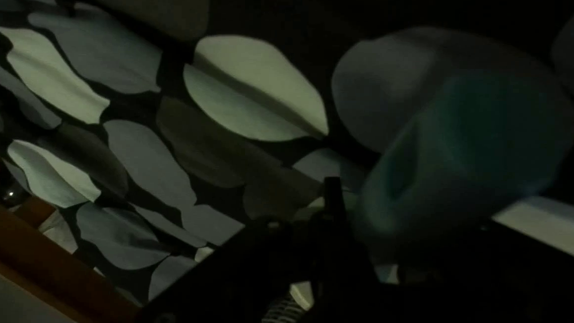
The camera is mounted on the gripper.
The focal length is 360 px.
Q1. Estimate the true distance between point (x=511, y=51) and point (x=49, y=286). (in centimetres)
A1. Approximately 61.3 centimetres

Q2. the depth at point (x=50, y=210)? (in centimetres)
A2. Approximately 54.4 centimetres

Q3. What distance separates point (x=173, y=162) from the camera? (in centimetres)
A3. Approximately 27.1 centimetres

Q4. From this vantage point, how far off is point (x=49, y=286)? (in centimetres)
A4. Approximately 51.9 centimetres

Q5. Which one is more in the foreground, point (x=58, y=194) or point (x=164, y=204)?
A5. Point (x=164, y=204)

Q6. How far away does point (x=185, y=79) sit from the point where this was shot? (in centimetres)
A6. Approximately 20.3 centimetres

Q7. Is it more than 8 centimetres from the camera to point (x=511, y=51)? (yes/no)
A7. Yes

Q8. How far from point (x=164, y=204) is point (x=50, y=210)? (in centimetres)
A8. Approximately 32.3 centimetres

